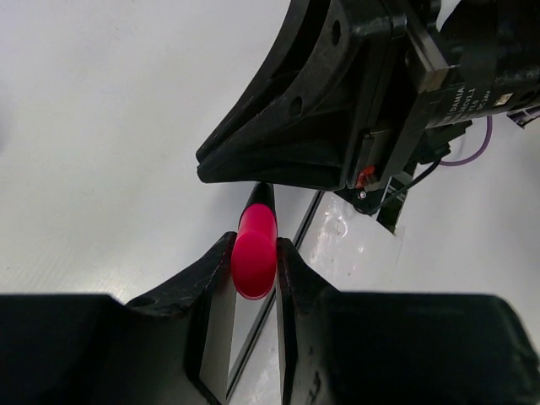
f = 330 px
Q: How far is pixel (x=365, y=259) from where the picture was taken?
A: approximately 47.0 centimeters
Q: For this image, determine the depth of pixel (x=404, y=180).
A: approximately 51.7 centimeters
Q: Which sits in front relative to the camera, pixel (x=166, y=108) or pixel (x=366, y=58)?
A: pixel (x=366, y=58)
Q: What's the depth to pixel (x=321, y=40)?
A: approximately 11.9 centimeters
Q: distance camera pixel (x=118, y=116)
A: approximately 39.7 centimeters
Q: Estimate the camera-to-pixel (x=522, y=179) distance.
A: approximately 62.3 centimeters
